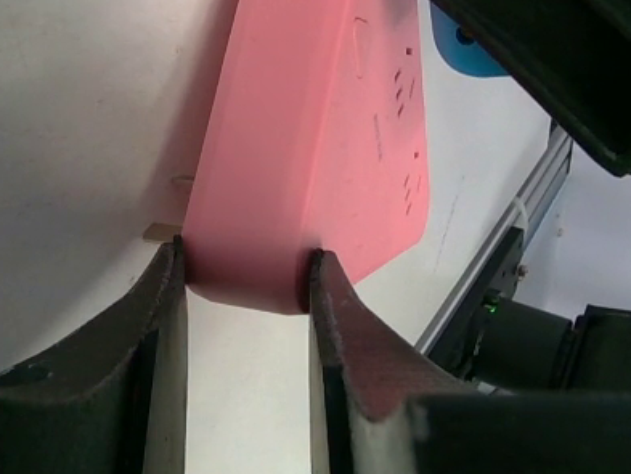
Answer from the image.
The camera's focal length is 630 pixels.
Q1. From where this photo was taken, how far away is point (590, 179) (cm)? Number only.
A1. 67.9

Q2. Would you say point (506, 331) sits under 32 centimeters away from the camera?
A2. No

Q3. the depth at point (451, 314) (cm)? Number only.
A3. 43.0

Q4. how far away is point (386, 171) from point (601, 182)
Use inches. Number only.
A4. 21.7

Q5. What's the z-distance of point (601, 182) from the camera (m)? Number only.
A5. 0.674

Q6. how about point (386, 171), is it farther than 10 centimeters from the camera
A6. Yes

